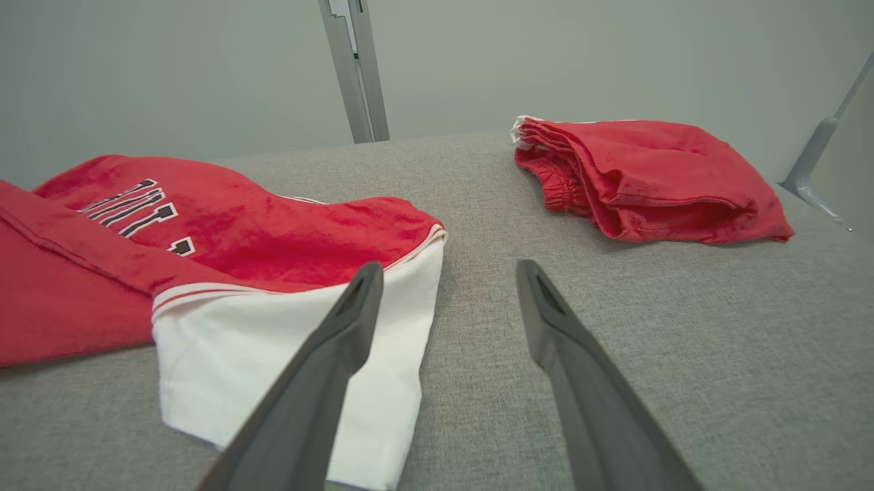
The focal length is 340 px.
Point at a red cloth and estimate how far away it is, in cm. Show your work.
Location: (647, 176)
Edge pixels: (539, 178), (767, 184)
Span in pixels = √((767 − 539)² + (184 − 178)²) = 228 px
True span ≈ 15.0 cm
Distance = focal length × true span ÷ span in pixels = 340 × 15.0 ÷ 228 = 22.4 cm
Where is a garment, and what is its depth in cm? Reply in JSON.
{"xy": [159, 251], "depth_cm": 20.4}
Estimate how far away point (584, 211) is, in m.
0.24
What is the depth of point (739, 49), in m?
0.61
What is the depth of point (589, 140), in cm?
22.8
